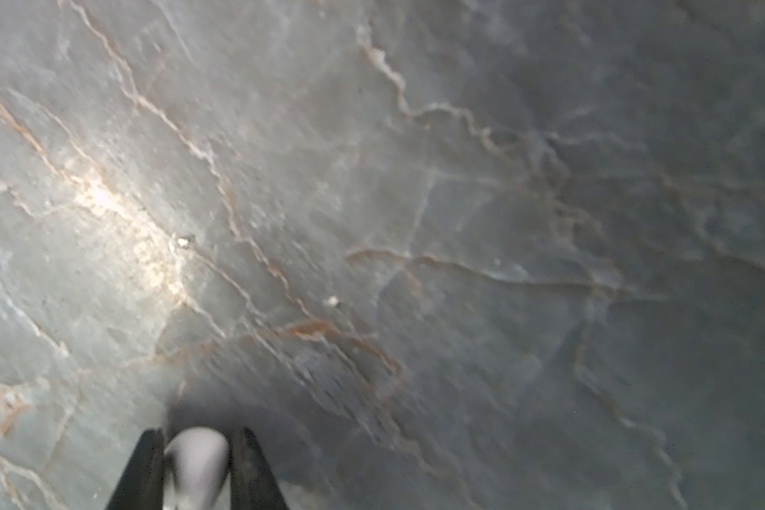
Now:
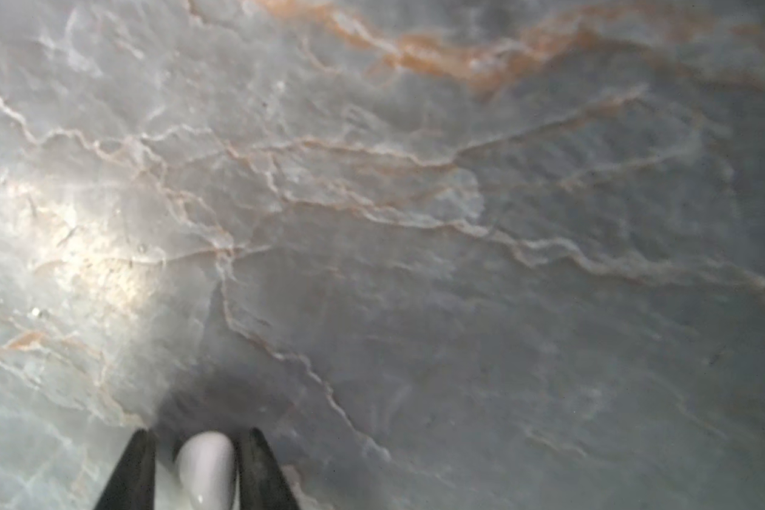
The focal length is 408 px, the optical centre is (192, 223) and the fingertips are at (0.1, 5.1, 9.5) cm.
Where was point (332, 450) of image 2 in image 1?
out of view
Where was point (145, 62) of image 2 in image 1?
[589, 51]
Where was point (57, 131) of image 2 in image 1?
[442, 106]
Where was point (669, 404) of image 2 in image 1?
out of view
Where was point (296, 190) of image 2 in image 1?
[731, 242]
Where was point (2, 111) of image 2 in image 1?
[379, 68]
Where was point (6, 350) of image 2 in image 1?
[280, 334]
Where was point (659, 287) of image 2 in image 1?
out of view
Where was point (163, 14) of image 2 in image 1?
out of view
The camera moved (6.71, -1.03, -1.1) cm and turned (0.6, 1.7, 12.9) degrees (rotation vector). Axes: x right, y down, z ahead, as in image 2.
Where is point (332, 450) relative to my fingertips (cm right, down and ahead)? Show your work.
Same point in image 1: out of view, so can't triangulate
Depth ≈ 9.3 cm
Right of the camera ≈ 3.2 cm
Down from the camera ≈ 4.9 cm
Offset = (right, down, depth) - fingertips = (3.2, 4.9, 9.3) - (0.1, 5.1, 9.5) = (3.1, -0.2, -0.2) cm
Between the fingers? maybe
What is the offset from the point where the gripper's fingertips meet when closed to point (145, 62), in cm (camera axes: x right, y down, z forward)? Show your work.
Same point in image 1: (589, 51)
Lens distortion: small
Without the rotation = (589, 51) rotated by (-0.6, -1.7, -12.9) degrees = (518, -20)
Disparity in x = 518 - 145 = 373 px
Pixels from centre = 518 - 192 = 326 px
Depth = (focal length · move right - pixels from centre · move ahead) / disparity = (408 · 6.71 - 326 · (-1.1)) / 373 = (2737.68 - (-358.6)) / 373 = 3096.28 / 373 = 8.3 cm
Right of the camera ≈ -1.0 cm
Down from the camera ≈ -3.0 cm
Offset = (right, down, depth) - fingertips = (-1.0, -3.0, 8.3) - (0.1, 5.1, 9.5) = (-1.1, -8.1, -1.2) cm
Between the fingers? no
